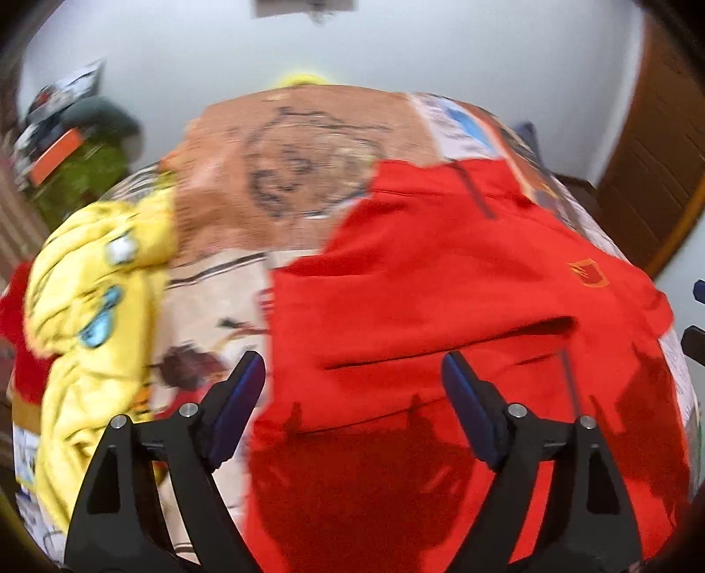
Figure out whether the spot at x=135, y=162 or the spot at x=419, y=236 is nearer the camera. The spot at x=419, y=236.
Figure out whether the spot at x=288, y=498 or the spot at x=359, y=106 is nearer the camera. The spot at x=288, y=498.
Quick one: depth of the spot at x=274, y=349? 25.2 cm.
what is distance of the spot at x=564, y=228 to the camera 28.3 cm.
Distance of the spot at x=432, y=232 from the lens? 28.7 cm.
